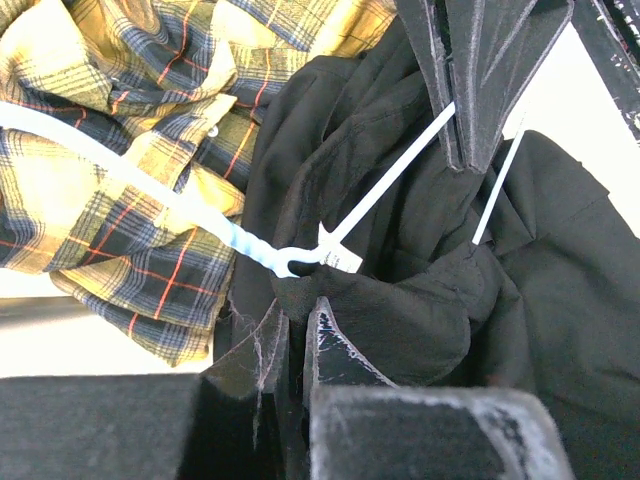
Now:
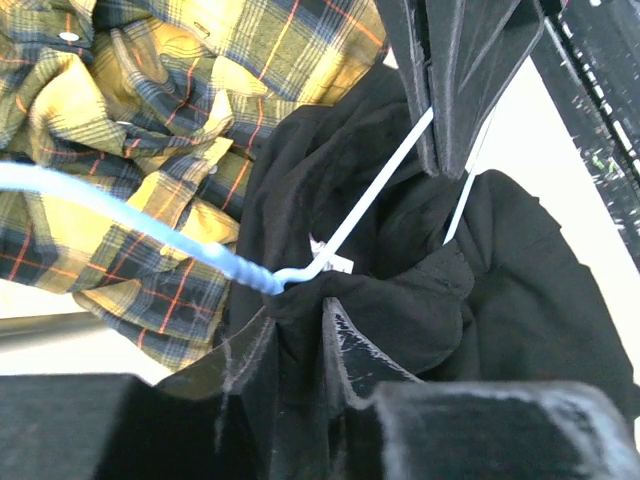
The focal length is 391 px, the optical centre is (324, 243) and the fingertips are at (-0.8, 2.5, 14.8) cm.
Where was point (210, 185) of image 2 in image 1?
[211, 149]
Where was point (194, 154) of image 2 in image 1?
[192, 113]
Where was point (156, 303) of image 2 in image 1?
[149, 284]
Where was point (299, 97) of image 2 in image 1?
[313, 47]
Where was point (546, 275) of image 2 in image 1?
[595, 247]
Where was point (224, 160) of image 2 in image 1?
[226, 122]
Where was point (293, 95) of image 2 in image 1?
[306, 44]
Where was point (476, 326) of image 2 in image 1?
[523, 303]
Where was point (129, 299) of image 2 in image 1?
[117, 280]
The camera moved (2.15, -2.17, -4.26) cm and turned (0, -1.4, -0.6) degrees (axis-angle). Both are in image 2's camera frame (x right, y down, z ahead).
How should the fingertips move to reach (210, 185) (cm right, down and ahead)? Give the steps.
Match in image 1: (211, 149)
Lens distortion: small
With the camera's turn undone = (211, 149) rotated by (0, 1.4, 0.6) degrees = (222, 149)
Parallax in y = 149 - 185 = -36 px
Pixels from centre = 149 - 243 = -94 px
Depth = (focal length × move down - pixels from centre × move ahead) / parallax = (391 × (-2.17) - (-94) × (-4.26)) / (-36) = (-848.47 - 400.44) / (-36) = -1248.91 / (-36) = 34.7 cm
Right of the camera = (x - centre x) × depth / focal length = (210 - 324) × 34.7 / 391 = -10.1 cm
Down from the camera = (y - centre y) × depth / focal length = (185 - 243) × 34.7 / 391 = -5.1 cm
From the fingertips = (right, down, depth) - fingertips = (-10.1, -5.1, 34.7) - (-0.8, 2.5, 14.8) = (-9.3, -7.6, 19.9) cm
Between the fingers? no
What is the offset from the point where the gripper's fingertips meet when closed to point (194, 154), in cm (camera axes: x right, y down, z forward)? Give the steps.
Match in image 1: (192, 113)
Lens distortion: small
With the camera's turn undone = (192, 113) rotated by (0, 1.4, 0.6) degrees = (204, 113)
Parallax in y = 113 - 154 = -41 px
Pixels from centre = 113 - 243 = -130 px
Depth = (focal length × move down - pixels from centre × move ahead) / parallax = (391 × (-2.17) - (-130) × (-4.26)) / (-41) = (-848.47 - 553.8) / (-41) = -1402.27 / (-41) = 34.2 cm
Right of the camera ≈ -11.5 cm
Down from the camera ≈ -7.8 cm
From the fingertips = (right, down, depth) - fingertips = (-11.5, -7.8, 34.2) - (-0.8, 2.5, 14.8) = (-10.7, -10.3, 19.4) cm
Between the fingers? no
